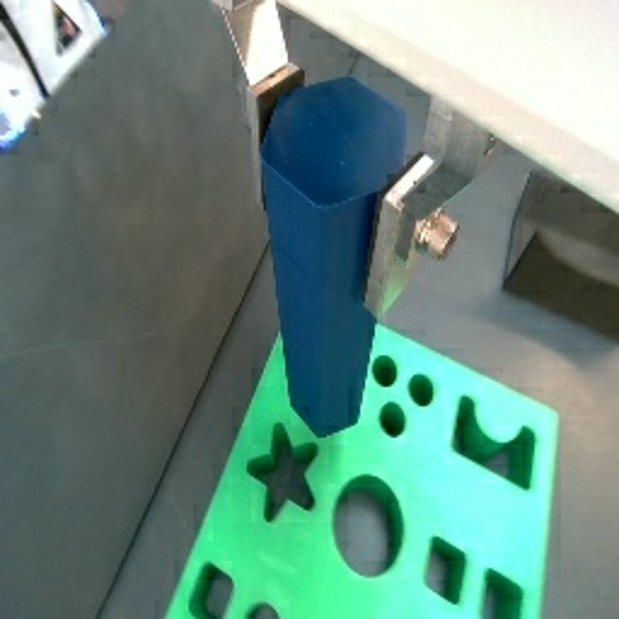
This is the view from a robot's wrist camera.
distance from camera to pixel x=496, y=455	33.4 centimeters
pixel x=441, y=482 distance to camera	28.4 centimeters
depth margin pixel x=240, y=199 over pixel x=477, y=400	9.0 centimeters
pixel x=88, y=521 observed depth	29.3 centimeters
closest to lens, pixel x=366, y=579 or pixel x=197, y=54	Pixel x=366, y=579
